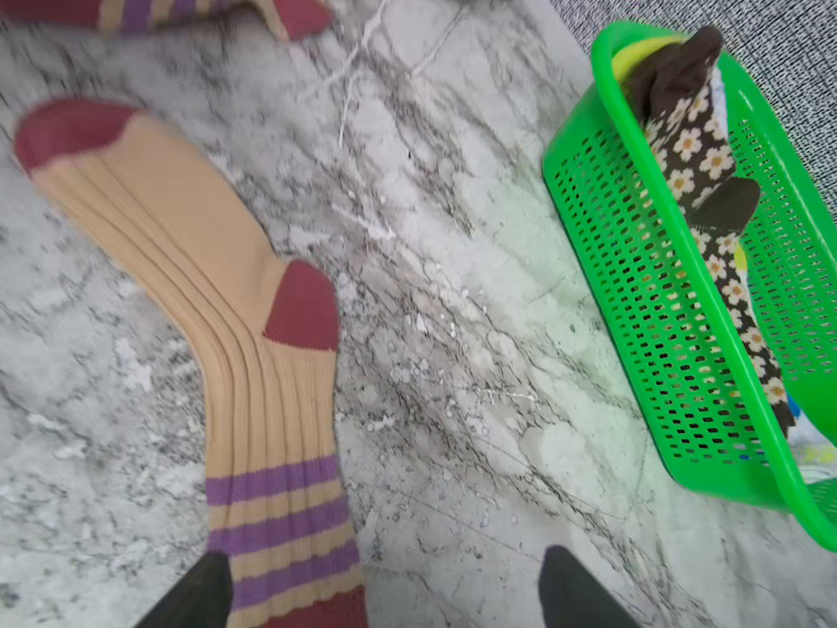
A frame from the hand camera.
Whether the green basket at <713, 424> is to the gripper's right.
yes

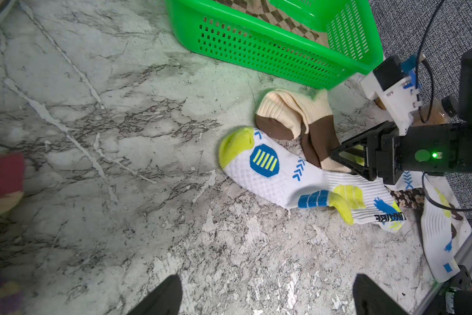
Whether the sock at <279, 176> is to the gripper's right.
yes

